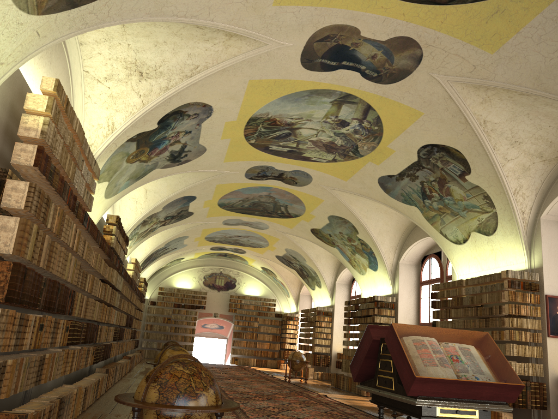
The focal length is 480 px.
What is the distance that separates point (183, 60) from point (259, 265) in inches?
1035

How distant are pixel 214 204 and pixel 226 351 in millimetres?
19579

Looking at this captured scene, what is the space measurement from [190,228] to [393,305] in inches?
433

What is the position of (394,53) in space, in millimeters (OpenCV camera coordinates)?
(2325, -3334, 9748)

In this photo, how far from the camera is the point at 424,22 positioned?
874 cm

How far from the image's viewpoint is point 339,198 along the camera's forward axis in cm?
1808

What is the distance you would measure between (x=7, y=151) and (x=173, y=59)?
3.89 m

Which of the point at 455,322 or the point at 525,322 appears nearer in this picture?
the point at 525,322

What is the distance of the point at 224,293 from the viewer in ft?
117

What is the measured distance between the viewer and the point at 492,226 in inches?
515

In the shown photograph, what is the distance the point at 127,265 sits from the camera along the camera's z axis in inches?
835

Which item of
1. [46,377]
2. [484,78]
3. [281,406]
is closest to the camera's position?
[46,377]

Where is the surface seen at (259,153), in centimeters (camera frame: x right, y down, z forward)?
(-61, -209, 1529)

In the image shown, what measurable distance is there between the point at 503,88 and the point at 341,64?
129 inches

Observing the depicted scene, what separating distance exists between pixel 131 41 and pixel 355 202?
1109 centimetres

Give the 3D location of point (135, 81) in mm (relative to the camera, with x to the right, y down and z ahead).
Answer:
(-2896, -2783, 9744)

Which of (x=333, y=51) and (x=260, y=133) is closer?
(x=333, y=51)

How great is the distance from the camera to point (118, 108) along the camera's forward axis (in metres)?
10.0

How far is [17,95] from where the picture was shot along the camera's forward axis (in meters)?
6.82

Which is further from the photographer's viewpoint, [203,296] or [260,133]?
[203,296]

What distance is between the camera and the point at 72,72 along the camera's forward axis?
9388 mm

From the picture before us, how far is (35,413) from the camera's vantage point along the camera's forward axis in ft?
19.4

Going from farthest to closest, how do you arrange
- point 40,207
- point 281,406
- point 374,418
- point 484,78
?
point 281,406 > point 374,418 > point 484,78 > point 40,207
